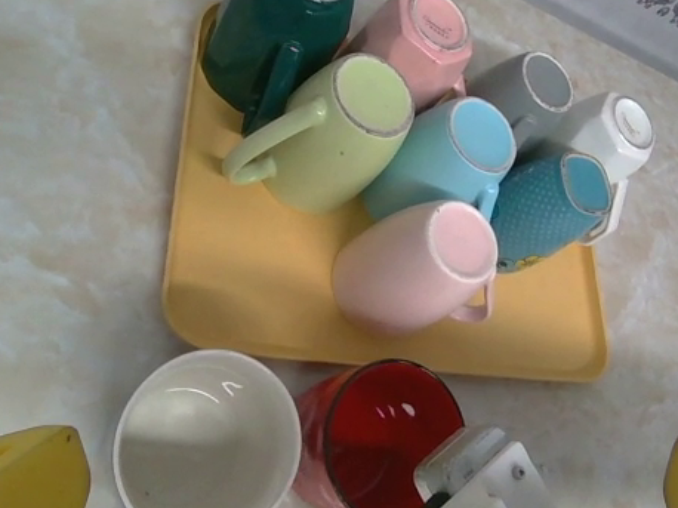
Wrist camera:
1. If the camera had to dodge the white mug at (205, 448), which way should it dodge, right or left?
right
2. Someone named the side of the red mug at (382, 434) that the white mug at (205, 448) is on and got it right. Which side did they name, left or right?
left
